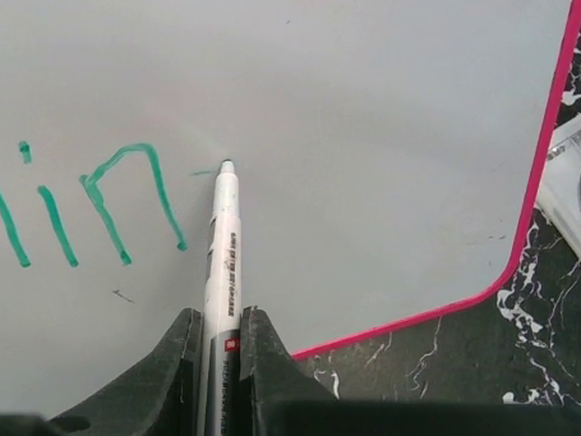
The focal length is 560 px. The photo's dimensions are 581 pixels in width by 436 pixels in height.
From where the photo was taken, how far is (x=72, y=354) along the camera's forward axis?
0.21 metres

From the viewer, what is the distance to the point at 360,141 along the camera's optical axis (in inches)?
7.76

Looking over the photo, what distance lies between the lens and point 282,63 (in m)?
0.17

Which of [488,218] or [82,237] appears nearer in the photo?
[82,237]

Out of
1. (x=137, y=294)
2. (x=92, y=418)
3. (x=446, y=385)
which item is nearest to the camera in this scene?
(x=92, y=418)

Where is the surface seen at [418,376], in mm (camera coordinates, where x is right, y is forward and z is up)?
(68, 296, -85)

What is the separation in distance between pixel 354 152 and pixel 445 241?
0.07 m

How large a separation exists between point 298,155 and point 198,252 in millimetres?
51

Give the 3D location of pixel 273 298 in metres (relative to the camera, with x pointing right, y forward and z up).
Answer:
(-0.007, 0.230, -0.034)

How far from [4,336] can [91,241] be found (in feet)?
0.18

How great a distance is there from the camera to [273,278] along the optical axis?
8.77 inches

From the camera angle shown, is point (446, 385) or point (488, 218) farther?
point (446, 385)

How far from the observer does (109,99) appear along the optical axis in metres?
0.16

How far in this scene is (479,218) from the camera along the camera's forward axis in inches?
9.38

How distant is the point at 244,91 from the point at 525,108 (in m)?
0.11

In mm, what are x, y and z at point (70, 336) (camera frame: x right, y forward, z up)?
(-86, 209, -47)

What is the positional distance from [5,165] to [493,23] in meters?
0.16

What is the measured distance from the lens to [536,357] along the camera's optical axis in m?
0.31

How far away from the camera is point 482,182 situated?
227 mm

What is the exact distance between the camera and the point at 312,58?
174mm

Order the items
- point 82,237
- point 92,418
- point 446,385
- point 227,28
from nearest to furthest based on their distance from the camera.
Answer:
point 92,418 < point 227,28 < point 82,237 < point 446,385

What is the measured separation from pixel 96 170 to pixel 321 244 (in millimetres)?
91
